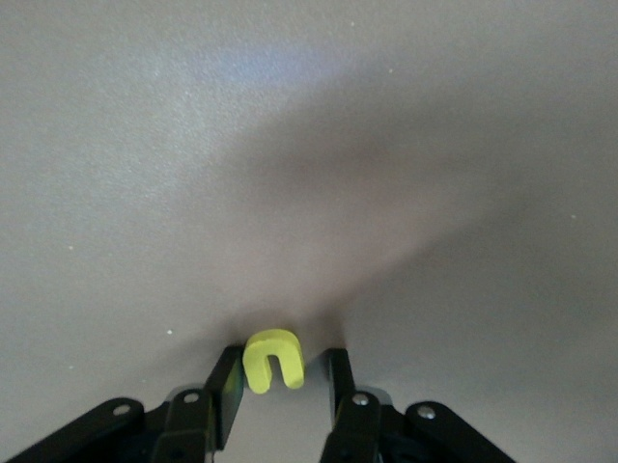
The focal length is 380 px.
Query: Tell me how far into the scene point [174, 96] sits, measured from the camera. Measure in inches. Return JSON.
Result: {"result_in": 5.2}
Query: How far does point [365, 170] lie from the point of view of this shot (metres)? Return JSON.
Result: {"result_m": 0.137}
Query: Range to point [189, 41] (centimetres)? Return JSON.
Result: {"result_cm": 12.8}
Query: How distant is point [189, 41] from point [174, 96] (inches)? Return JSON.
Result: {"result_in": 0.8}
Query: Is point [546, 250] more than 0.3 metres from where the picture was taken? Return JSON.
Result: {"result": false}
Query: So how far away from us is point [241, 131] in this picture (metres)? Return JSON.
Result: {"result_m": 0.135}
